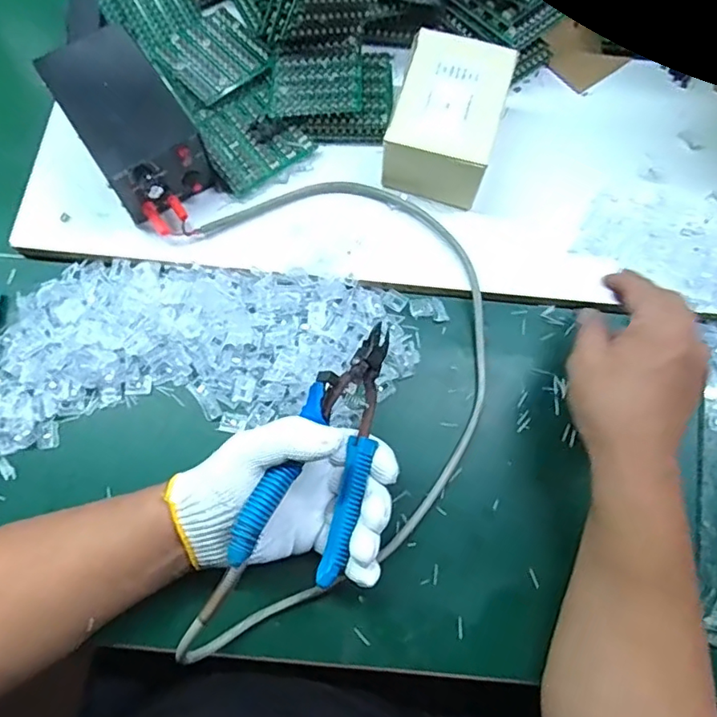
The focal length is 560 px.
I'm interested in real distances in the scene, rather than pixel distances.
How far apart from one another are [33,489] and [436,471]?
31.4 centimetres

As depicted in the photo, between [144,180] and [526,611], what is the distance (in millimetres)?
447

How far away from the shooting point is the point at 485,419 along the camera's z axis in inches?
17.86

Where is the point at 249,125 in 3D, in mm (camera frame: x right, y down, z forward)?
(-100, -212, 506)

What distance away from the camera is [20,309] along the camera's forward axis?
460mm

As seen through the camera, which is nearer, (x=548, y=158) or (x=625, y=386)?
(x=625, y=386)

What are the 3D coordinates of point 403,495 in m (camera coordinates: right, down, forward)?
(0.035, 0.107, 0.435)

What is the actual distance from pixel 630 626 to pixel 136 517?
316mm

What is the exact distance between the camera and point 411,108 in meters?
0.45

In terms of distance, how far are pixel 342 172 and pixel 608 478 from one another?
34.5 cm

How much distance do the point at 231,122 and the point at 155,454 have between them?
302mm

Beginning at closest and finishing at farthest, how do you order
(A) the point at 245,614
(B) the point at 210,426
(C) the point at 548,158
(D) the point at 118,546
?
(D) the point at 118,546, (A) the point at 245,614, (B) the point at 210,426, (C) the point at 548,158

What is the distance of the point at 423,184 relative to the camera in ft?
1.59

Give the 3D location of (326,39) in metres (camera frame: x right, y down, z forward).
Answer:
(-0.030, -0.291, 0.507)

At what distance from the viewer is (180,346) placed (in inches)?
17.83

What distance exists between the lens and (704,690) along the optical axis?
1.153 ft

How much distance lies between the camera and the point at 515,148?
1.712 ft

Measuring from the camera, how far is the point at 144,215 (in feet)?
1.53

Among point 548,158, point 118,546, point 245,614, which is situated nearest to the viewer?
point 118,546

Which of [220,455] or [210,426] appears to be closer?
[220,455]

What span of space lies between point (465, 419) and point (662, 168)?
305mm

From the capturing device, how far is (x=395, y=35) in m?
0.56
